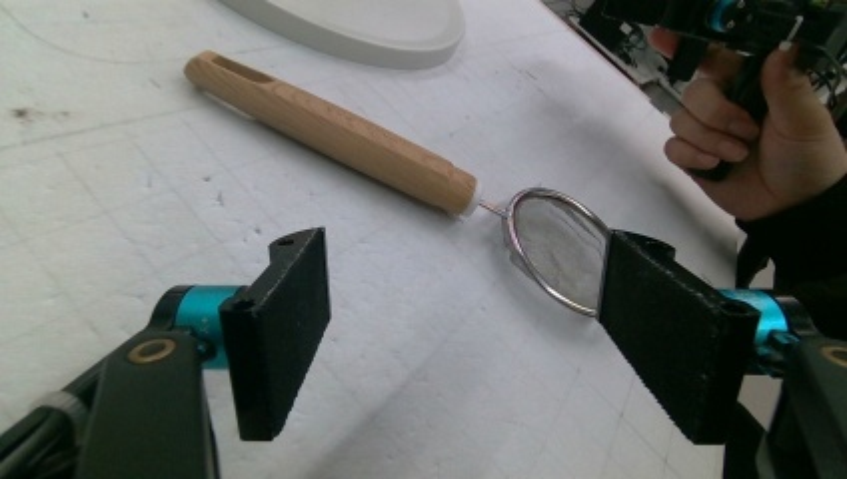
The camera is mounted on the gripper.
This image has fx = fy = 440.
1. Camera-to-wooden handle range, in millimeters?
roughly 168 millimetres
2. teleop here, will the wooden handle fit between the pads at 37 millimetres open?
yes
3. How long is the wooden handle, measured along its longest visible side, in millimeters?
roughly 121 millimetres
